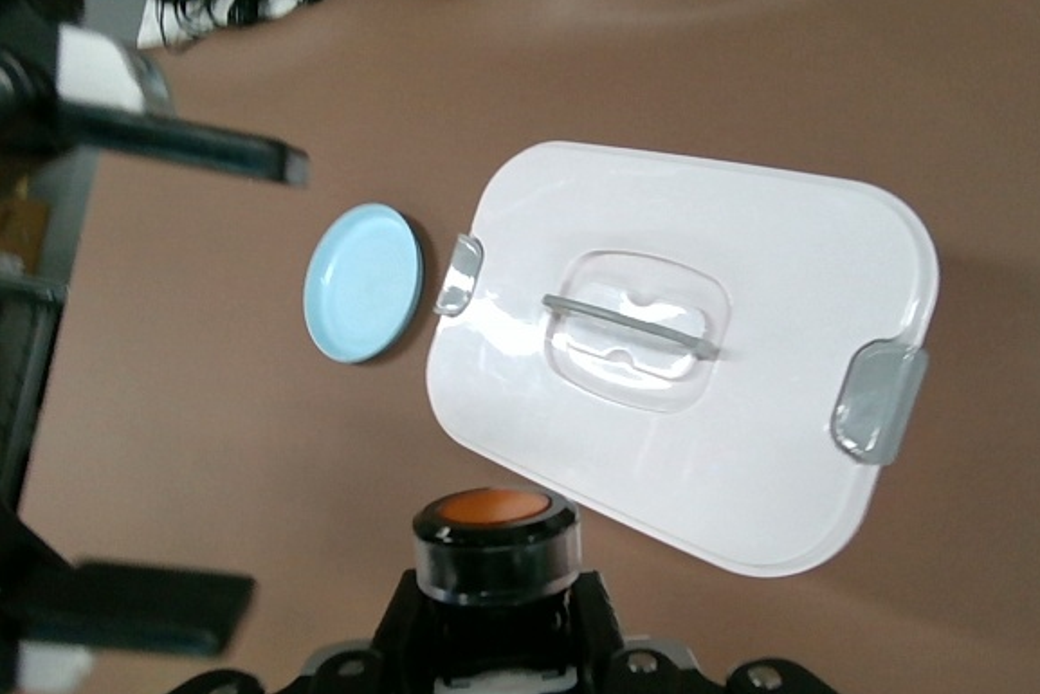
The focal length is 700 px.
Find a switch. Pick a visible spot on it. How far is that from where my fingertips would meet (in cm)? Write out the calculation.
Where the fingertips would meet: pixel (504, 606), depth ~ 16.4 cm
Switch: pixel (498, 548), depth ~ 13.1 cm
Forward = object depth - fingertip depth = 13.1 - 16.4 = -3.3 cm
Right of the fingertips ~ 0.1 cm
Down from the fingertips ~ -2.3 cm
Total distance = sqrt(forward**2 + right**2 + down**2) = sqrt((-3.3)**2 + 0.1**2 + (-2.3)**2) = 4.0 cm
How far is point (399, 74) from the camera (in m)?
0.84
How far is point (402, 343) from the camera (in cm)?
76.4
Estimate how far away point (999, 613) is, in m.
0.45
